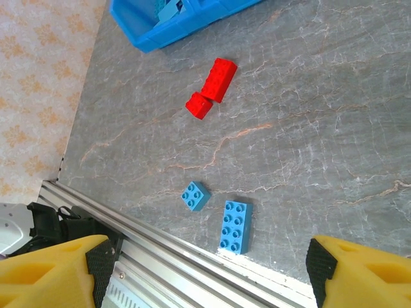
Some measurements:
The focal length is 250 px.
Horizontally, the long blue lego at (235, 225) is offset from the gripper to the right.
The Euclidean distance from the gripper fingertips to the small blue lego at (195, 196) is 28 cm.
